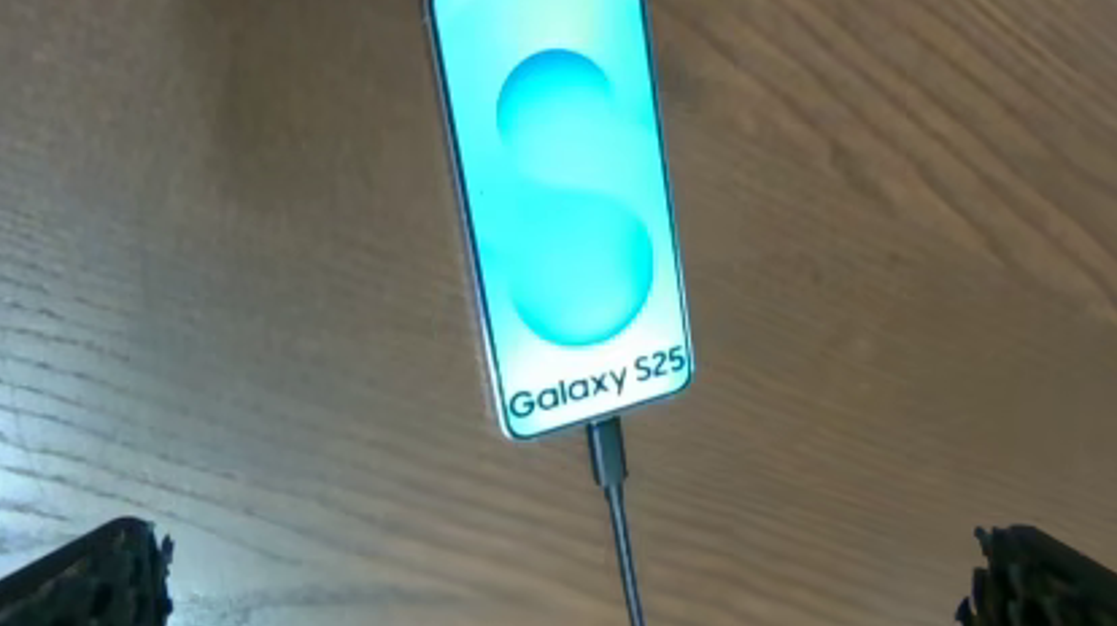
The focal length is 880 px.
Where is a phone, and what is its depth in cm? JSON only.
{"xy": [540, 33], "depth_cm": 26.4}
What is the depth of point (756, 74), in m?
0.306
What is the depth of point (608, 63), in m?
0.273
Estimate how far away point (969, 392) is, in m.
0.370
